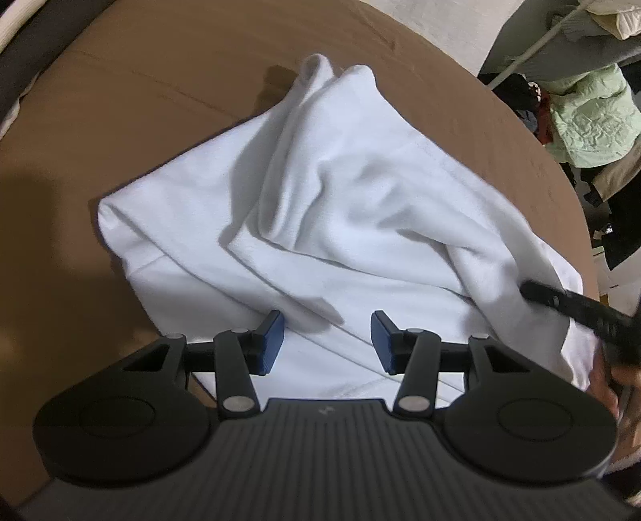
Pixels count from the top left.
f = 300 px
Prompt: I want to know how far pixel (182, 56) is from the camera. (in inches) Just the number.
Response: 8.3

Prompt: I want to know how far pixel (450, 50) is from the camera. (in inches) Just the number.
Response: 22.6

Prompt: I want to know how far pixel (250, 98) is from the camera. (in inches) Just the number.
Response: 9.0

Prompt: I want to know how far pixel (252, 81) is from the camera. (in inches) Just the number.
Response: 9.3

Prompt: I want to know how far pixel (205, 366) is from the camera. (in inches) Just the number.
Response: 3.7

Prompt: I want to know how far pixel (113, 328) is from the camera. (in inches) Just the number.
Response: 5.6

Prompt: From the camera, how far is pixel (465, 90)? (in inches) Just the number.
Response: 16.8

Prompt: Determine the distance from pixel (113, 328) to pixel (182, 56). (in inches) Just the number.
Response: 9.8

